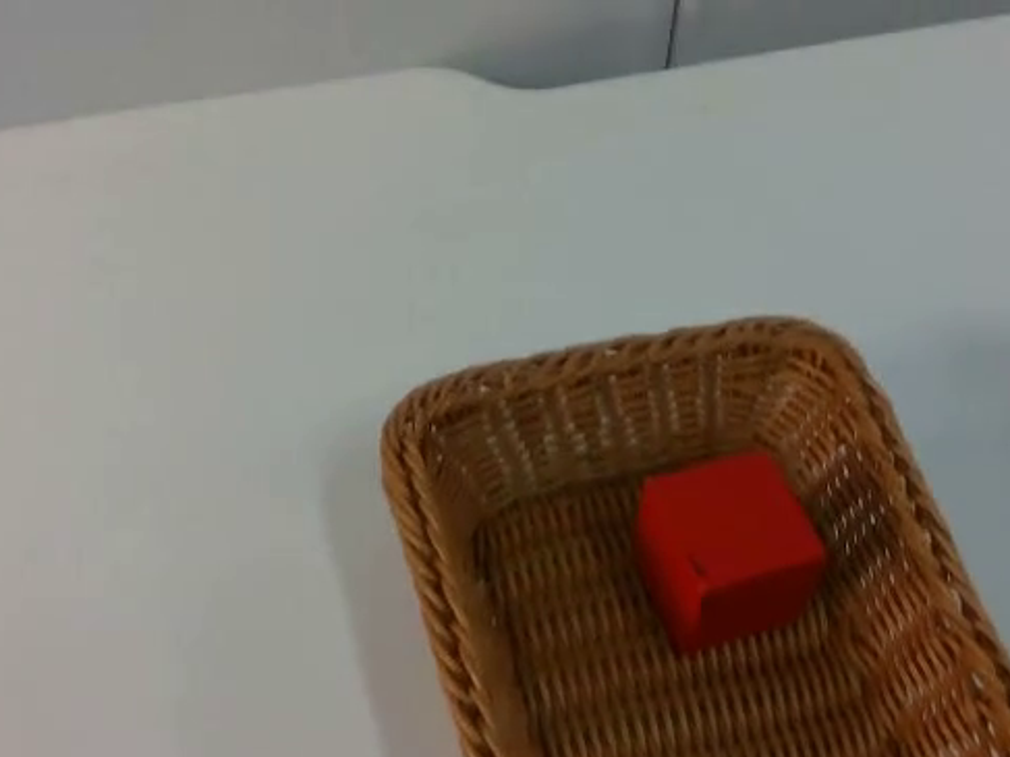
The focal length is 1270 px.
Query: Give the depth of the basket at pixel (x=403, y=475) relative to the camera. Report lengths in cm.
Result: 44.8
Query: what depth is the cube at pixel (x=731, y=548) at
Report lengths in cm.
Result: 43.9
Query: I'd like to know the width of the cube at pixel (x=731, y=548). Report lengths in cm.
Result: 6.5
